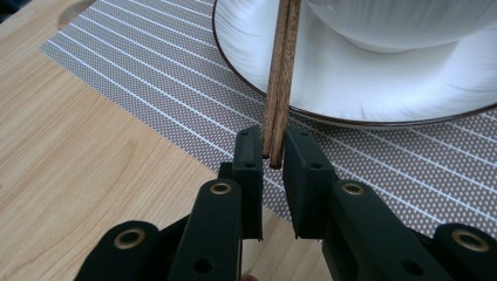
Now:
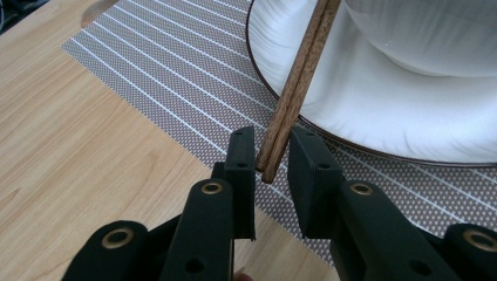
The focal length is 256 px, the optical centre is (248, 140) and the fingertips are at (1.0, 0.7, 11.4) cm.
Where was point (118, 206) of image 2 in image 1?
[99, 193]
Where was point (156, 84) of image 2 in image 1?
[133, 79]
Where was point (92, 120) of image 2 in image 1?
[71, 115]
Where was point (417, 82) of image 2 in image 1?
[376, 59]
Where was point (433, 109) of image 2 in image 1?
[391, 82]
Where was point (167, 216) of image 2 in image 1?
[146, 198]
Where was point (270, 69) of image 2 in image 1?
[237, 55]
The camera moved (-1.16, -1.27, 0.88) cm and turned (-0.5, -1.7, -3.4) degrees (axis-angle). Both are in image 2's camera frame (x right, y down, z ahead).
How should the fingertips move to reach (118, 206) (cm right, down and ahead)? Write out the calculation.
In image 1: (99, 193)
Lens distortion: small
Without the rotation = (99, 193) rotated by (0.5, 1.7, 3.4) degrees = (106, 181)
Shift in y = 181 - 206 = -25 px
Pixels from centre = 181 - 140 = 41 px
Depth = (focal length * move down - pixels from centre * move ahead) / shift = (256 * (-1.27) - 41 * 0.88) / (-25) = (-325.12 - 36.08) / (-25) = -361.2 / (-25) = 14.4 cm
Right of the camera = (x - centre x) * depth / focal length = (118 - 248) * 14.4 / 256 = -7.3 cm
Down from the camera = (y - centre y) * depth / focal length = (206 - 140) * 14.4 / 256 = 3.7 cm
Offset = (right, down, depth) - fingertips = (-7.3, 3.7, 14.4) - (1.0, 0.7, 11.4) = (-8.3, 3.0, 3.0) cm
Is that point where the fingertips would close? no
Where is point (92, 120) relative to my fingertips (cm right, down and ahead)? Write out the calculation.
In image 1: (71, 115)
Lens distortion: small
Without the rotation = (71, 115) rotated by (0.5, 1.7, 3.4) degrees = (84, 103)
Shift in y = 103 - 120 = -17 px
Pixels from centre = 103 - 140 = -37 px
Depth = (focal length * move down - pixels from centre * move ahead) / shift = (256 * (-1.27) - (-37) * 0.88) / (-17) = (-325.12 - (-32.56)) / (-17) = -292.56 / (-17) = 17.2 cm
Right of the camera: about -10.7 cm
Down from the camera: about -1.4 cm
Offset = (right, down, depth) - fingertips = (-10.7, -1.4, 17.2) - (1.0, 0.7, 11.4) = (-11.7, -2.1, 5.8) cm
Is that point where the fingertips would close? no
